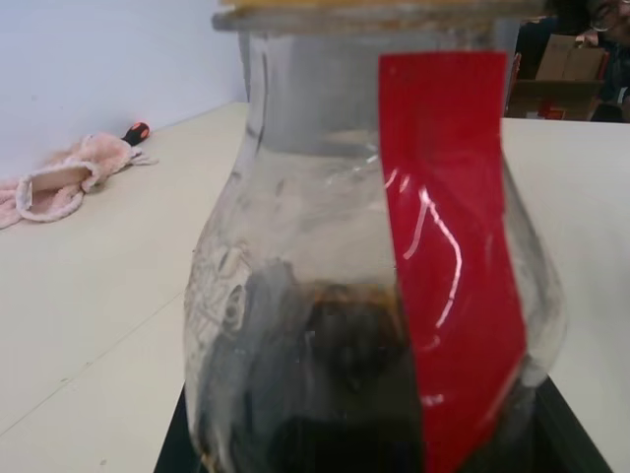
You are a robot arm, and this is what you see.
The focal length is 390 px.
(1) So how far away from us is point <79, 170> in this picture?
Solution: Approx. 17.6 in.
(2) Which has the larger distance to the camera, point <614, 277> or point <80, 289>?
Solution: Point <80, 289>.
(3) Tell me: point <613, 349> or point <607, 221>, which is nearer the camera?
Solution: Point <613, 349>.
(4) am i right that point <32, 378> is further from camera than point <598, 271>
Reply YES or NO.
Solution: NO.
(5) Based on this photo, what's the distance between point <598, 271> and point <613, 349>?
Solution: Approx. 3.0 in.
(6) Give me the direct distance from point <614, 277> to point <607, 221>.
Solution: Approx. 3.3 in.
